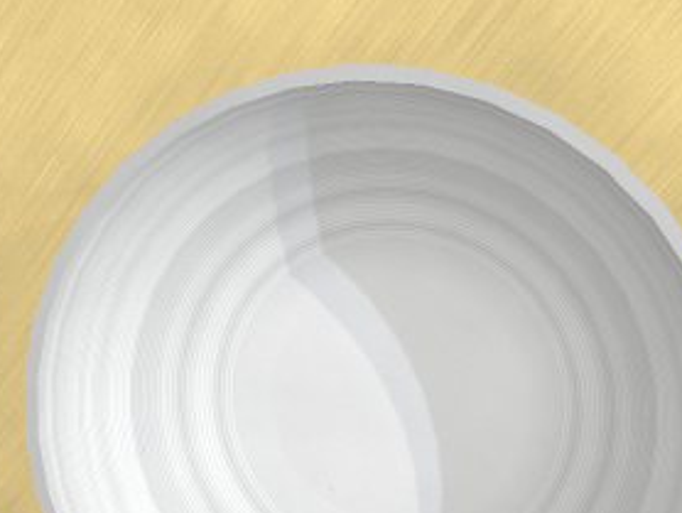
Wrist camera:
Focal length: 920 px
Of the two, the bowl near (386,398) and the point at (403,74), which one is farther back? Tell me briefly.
The bowl near (386,398), by depth.
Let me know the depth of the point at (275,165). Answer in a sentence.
The depth is 192 millimetres.
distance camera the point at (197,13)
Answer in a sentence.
I'd estimate 214 millimetres.
